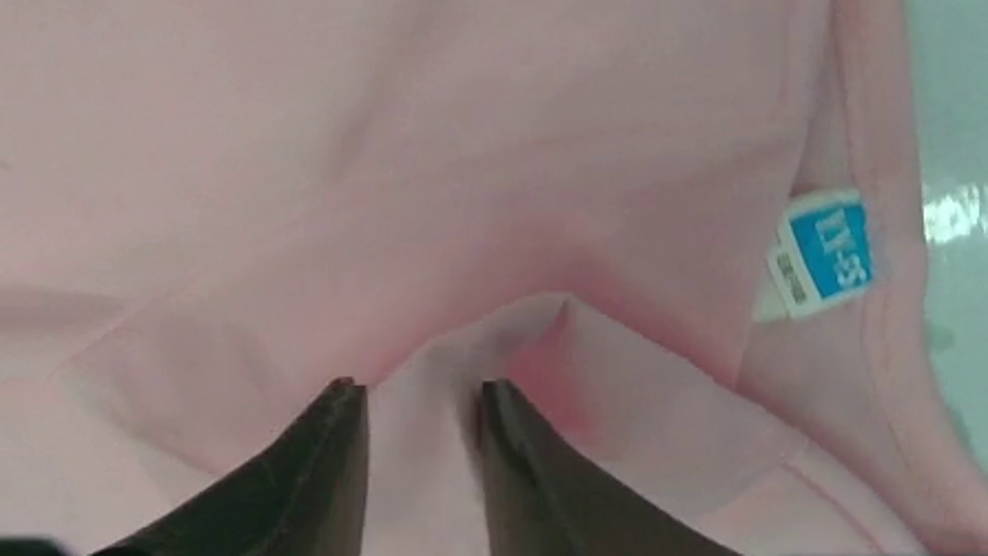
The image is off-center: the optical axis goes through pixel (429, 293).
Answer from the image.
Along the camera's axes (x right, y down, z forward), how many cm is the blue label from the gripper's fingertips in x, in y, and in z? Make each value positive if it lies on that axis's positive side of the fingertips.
(8.6, -2.9, 3.2)
